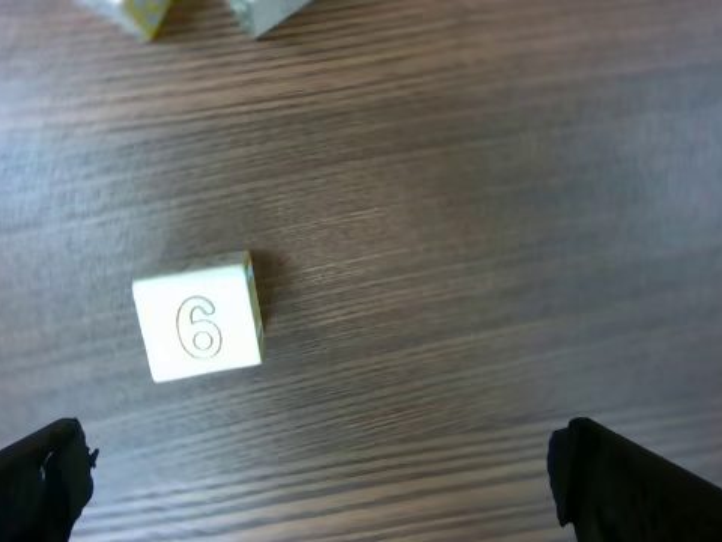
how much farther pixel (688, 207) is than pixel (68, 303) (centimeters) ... 3
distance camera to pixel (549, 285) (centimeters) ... 17
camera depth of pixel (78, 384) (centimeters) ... 15
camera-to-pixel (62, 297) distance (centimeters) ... 15
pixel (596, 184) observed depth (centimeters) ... 17
